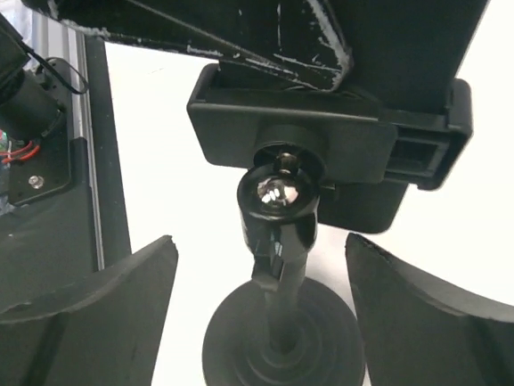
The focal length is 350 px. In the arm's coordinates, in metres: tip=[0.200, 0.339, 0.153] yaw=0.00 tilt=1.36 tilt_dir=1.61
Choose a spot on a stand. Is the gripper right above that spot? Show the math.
Stand: at (282, 349)
Spot straight below the gripper: (261, 243)
Gap right in the picture: about -0.008 m (as if seen from straight overhead; perspective puts the point's pixel right of the landing spot)
Gap up in the picture: about -0.034 m
Picture right, in the arm's axes = (cos(yaw), sin(yaw)) = (cos(0.00), sin(0.00)) = (1.000, 0.000)
Picture up, in the arm's axes = (-sin(yaw), cos(yaw)) = (0.000, 1.000)
Move = gap right * picture right + gap up * picture up = -0.008 * (1.000, 0.000) + (-0.034) * (0.000, 1.000) = (-0.008, -0.034) m
Target = tip + move = (0.200, 0.339) + (-0.008, -0.034) = (0.192, 0.305) m
Length of the move = sqrt((-0.008)^2 + (-0.034)^2) = 0.035 m
Lined up (within 0.02 m)? 0.035 >= 0.02, so no
